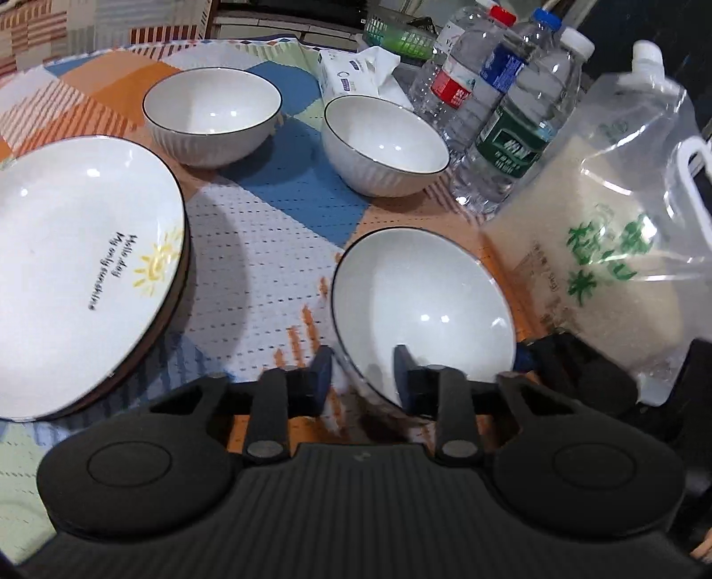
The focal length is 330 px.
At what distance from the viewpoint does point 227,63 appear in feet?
1.219

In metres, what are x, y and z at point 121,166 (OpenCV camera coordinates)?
(-0.167, -0.077, 0.180)

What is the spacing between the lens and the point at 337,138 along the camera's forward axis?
0.794 ft

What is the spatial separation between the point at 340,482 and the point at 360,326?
125 mm

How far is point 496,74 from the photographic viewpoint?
28.1 cm

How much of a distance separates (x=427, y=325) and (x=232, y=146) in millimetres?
185

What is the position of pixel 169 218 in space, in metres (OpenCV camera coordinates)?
(-0.113, -0.034, 0.171)

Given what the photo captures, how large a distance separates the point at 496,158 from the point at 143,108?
1.036 ft

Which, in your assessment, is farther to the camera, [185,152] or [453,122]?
[453,122]

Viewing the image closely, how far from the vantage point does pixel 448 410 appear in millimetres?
76

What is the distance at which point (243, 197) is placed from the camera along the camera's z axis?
0.255m

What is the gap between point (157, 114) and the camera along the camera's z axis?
216 mm

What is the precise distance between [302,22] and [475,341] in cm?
131.4

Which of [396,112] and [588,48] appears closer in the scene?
[588,48]

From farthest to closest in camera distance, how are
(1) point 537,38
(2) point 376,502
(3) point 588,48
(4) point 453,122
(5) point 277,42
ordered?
(5) point 277,42 > (4) point 453,122 > (1) point 537,38 > (3) point 588,48 > (2) point 376,502

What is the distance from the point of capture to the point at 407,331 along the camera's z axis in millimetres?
192

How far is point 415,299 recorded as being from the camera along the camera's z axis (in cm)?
20.2

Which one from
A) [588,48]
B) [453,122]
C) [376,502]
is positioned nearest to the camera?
[376,502]

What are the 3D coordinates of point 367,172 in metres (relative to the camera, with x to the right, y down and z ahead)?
(0.005, -0.080, 0.250)

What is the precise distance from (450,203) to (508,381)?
0.281m

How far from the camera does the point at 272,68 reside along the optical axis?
395mm

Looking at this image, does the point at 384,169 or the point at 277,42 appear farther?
the point at 277,42

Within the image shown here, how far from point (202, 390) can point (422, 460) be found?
64 millimetres
